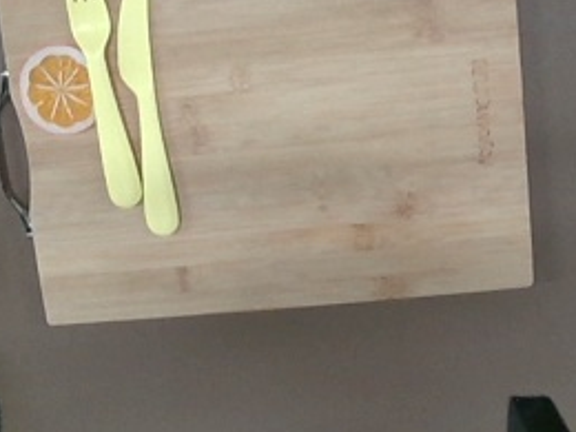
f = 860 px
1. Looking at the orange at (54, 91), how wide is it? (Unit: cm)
4.5 cm
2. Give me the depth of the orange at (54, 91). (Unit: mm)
551 mm
